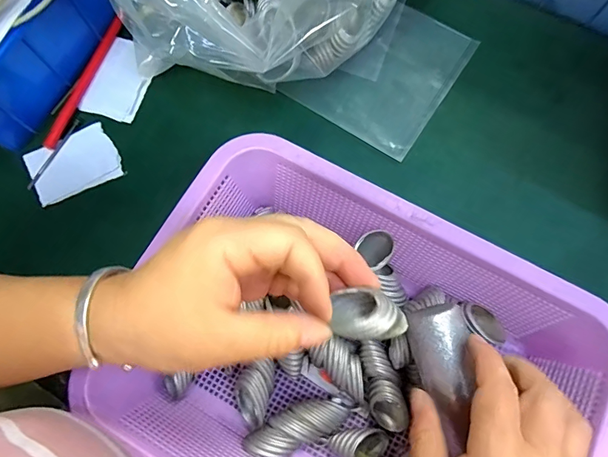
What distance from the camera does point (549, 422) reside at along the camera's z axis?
0.21 meters

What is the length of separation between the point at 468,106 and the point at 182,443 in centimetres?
36.8

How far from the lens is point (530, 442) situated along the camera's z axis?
0.686 feet

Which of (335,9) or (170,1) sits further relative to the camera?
(335,9)

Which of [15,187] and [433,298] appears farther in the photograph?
[15,187]

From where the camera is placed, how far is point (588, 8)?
1.256 feet

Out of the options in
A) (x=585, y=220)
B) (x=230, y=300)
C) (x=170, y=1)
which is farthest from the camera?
(x=585, y=220)

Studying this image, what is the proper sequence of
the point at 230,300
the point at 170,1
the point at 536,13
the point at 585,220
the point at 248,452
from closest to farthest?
the point at 230,300 → the point at 170,1 → the point at 248,452 → the point at 585,220 → the point at 536,13

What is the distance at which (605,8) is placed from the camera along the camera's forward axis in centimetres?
37.6

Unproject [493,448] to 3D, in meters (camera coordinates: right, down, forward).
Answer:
(0.093, 0.108, 0.202)

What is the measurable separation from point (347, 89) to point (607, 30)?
255mm

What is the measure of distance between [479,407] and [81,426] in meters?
0.20

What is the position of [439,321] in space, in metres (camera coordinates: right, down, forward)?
(0.087, 0.059, 0.263)

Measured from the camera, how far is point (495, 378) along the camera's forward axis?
0.22 m

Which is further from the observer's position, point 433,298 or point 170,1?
point 433,298

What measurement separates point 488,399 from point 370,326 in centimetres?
8.1

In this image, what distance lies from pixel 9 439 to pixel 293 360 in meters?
0.18

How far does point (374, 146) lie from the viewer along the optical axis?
0.38 metres

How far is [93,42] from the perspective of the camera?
0.39 meters

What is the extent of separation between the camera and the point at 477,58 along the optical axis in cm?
39.7

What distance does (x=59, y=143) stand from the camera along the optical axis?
37.7 centimetres

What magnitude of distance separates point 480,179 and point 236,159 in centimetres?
22.1

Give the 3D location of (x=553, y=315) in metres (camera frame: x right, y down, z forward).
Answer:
(0.172, 0.060, 0.283)
